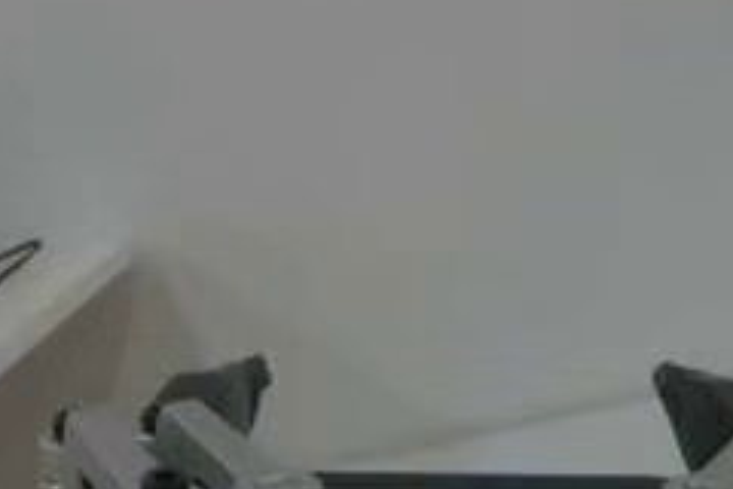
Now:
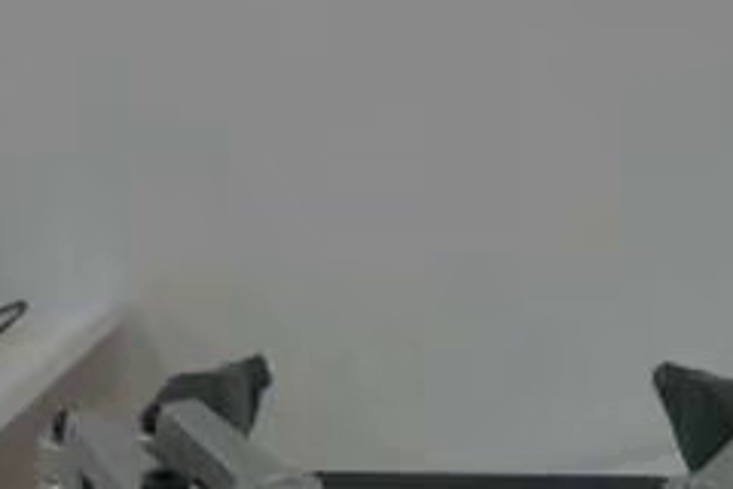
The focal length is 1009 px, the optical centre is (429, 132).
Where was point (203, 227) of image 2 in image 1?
[215, 166]
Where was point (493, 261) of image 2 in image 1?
[505, 199]
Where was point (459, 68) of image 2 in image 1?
[472, 5]
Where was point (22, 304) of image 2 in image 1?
[38, 242]
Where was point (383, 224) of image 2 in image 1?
[395, 162]
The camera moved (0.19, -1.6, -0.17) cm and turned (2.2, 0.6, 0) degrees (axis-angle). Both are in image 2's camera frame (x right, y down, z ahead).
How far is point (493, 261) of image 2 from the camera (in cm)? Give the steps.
In image 1: (505, 199)
Lens distortion: small
Corrected for the turn = (505, 199) rotated by (-2.2, -0.6, 0) degrees = (495, 238)
Parallax in y = 238 - 261 = -23 px
Pixels from centre = 238 - 132 = 106 px
Depth = (focal length × move down - pixels from centre × move ahead) / parallax = (1009 × (-1.6) - 106 × (-0.17)) / (-23) = (-1614.4 - (-18.02)) / (-23) = -1596.38 / (-23) = 69.4 cm
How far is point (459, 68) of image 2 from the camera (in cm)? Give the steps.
In image 1: (472, 5)
Lens distortion: small
Corrected for the turn = (472, 5) rotated by (-2.2, -0.6, 0) degrees = (461, 44)
Parallax in y = 44 - 68 = -24 px
Pixels from centre = 44 - 132 = -88 px
Depth = (focal length × move down - pixels from centre × move ahead) / parallax = (1009 × (-1.6) - (-88) × (-0.17)) / (-24) = (-1614.4 - 14.96) / (-24) = -1629.36 / (-24) = 67.9 cm
